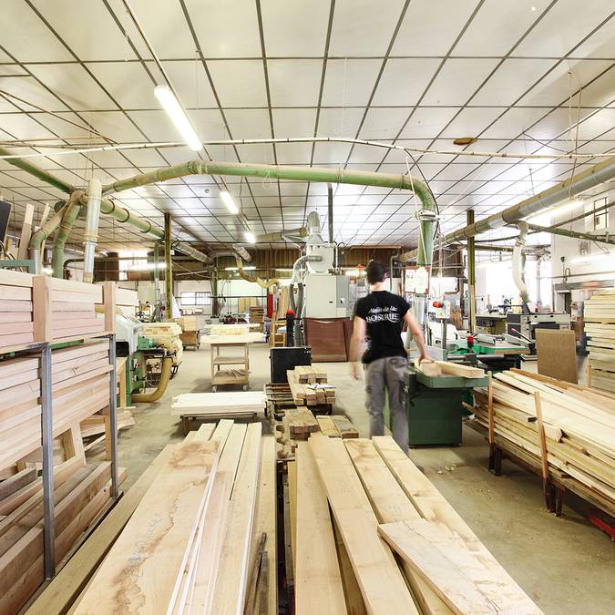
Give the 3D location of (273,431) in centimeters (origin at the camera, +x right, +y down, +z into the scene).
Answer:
(-35, 129, 357)

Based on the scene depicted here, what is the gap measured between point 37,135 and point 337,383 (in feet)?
20.3

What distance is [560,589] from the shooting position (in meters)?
1.80

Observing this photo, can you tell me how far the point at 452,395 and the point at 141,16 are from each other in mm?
4595

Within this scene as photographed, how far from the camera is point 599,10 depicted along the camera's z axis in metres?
3.07

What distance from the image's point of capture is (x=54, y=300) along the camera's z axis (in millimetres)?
1749

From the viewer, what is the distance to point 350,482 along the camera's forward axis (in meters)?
1.65

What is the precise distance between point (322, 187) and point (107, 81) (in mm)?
4504

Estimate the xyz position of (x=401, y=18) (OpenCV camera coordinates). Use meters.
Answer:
(0.86, -2.64, 3.14)

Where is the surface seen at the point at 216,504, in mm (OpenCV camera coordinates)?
(-356, 768, 1341)

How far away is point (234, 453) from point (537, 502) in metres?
2.32

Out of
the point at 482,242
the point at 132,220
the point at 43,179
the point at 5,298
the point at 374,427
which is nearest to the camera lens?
the point at 5,298

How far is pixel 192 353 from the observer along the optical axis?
10.1m

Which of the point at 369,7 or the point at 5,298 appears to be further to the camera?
the point at 369,7

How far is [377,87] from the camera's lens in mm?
4164

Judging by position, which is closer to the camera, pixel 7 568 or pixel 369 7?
pixel 7 568

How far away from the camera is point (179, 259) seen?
16.5 metres

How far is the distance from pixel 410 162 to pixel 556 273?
7.08 m

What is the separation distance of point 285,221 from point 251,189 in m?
3.08

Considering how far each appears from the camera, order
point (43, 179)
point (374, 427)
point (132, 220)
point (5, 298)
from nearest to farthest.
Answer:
point (5, 298)
point (374, 427)
point (43, 179)
point (132, 220)

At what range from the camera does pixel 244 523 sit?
1369mm

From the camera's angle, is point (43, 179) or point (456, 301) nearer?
point (43, 179)

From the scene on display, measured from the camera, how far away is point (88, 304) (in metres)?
2.20
